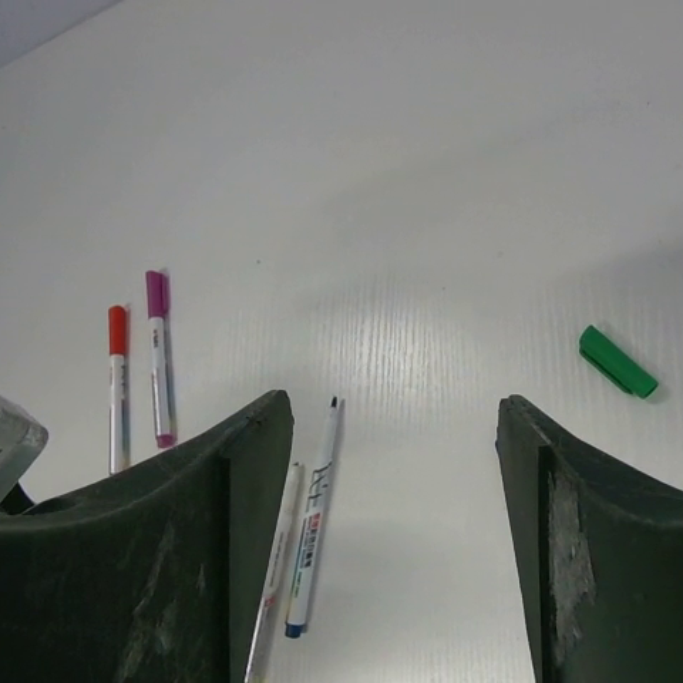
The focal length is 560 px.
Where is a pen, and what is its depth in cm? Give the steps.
Position in the image: (318, 490)
Opposite edges: (293, 638), (334, 397)
Size in pixels = √((334 - 293)² + (638 - 397)²) = 244 px
Physical size ≈ 13.5 cm
Distance = focal length × physical size / size in pixels = 560 × 13.5 / 244 = 31.0 cm
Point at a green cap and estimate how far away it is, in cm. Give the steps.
Position in the image: (596, 347)
Opposite edges: (582, 335), (650, 394)
Size in pixels = √((650 - 582)² + (394 - 335)²) = 90 px
Physical size ≈ 4.1 cm
Distance = focal length × physical size / size in pixels = 560 × 4.1 / 90 = 25.5 cm
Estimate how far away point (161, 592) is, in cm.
7.1
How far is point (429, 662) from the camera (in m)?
0.28
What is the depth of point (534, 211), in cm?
31.1
